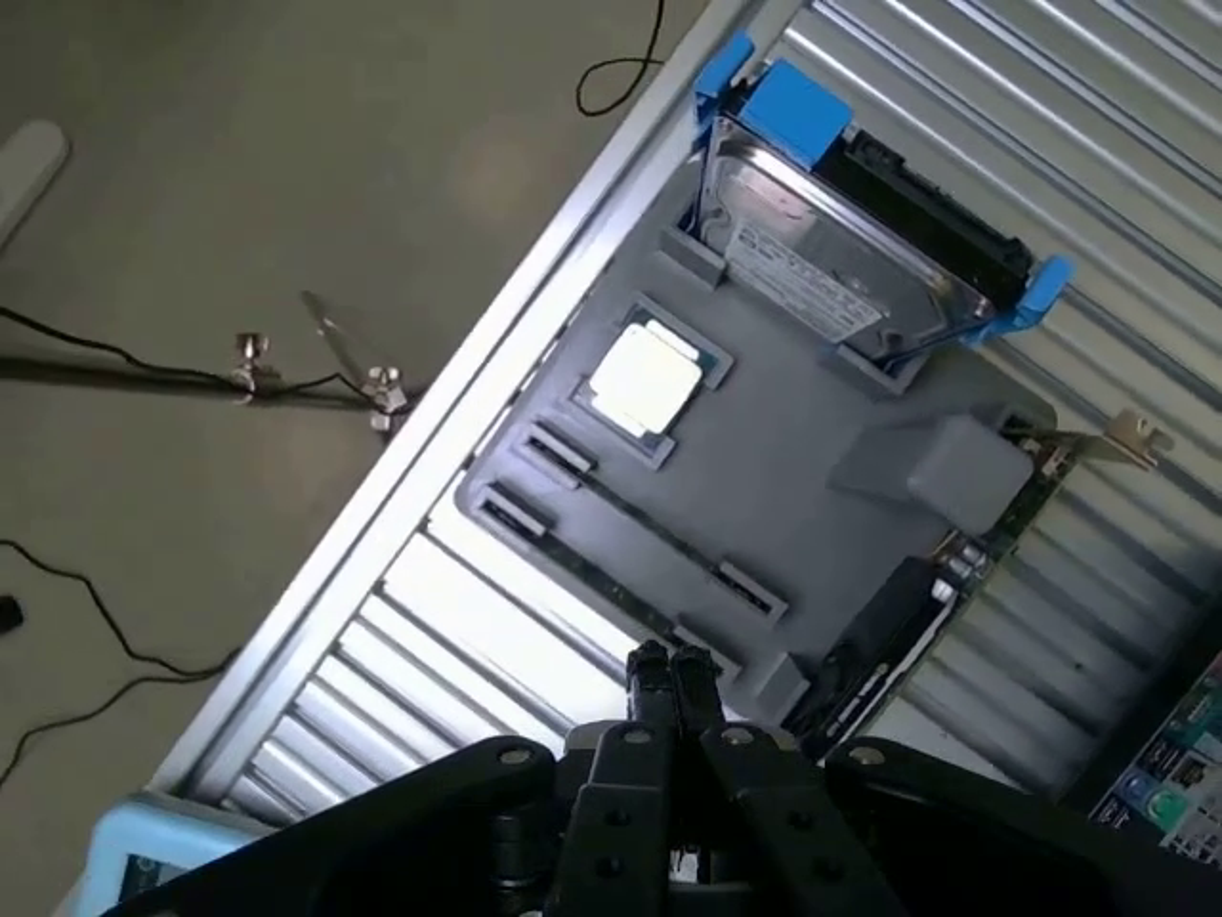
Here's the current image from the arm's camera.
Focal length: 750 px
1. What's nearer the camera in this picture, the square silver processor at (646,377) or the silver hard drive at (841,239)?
the silver hard drive
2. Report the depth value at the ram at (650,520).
35.7 centimeters, roughly.
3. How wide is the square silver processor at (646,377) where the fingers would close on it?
It measures about 4.3 centimeters.
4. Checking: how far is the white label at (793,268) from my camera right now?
It's about 27.3 centimeters away.
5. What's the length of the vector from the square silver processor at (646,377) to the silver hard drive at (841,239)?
roughly 13.7 centimeters
